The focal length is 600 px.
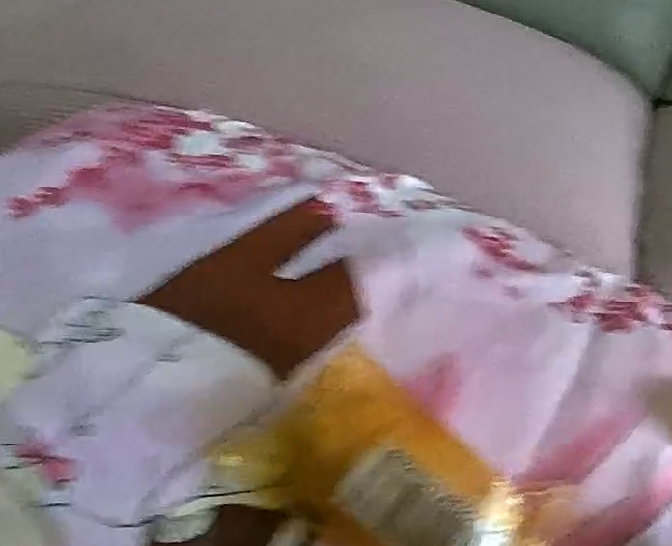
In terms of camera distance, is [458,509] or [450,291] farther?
[450,291]

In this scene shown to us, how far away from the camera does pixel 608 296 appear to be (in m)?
0.300

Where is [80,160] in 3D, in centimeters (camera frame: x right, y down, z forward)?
(-15.3, -7.4, 33.3)

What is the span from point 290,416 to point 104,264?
13.8cm

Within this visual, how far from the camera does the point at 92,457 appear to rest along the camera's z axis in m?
0.185

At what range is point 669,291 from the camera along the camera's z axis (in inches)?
14.59

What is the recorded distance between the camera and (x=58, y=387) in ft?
0.669

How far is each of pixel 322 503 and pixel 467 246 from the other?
0.574ft

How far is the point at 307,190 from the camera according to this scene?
0.325 meters

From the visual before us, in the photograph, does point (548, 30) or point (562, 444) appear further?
point (548, 30)

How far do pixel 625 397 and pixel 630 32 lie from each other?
0.718 m

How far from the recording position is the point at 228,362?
0.222 meters

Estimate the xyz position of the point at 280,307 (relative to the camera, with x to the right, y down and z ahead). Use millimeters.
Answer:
(-23, 14, 249)

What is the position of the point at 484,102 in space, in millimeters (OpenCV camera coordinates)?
(125, -155, 503)

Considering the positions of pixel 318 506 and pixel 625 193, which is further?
pixel 625 193

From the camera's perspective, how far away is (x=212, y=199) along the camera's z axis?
31.1 cm

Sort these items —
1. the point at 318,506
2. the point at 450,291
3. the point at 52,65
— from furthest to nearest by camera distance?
the point at 52,65, the point at 450,291, the point at 318,506

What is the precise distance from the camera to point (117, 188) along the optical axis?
0.313 metres

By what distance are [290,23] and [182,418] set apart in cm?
51.0

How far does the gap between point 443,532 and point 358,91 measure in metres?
0.403

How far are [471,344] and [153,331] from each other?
0.134 meters

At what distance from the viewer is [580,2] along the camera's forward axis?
2.469 ft

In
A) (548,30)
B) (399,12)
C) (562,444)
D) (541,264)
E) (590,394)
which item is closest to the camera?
(562,444)
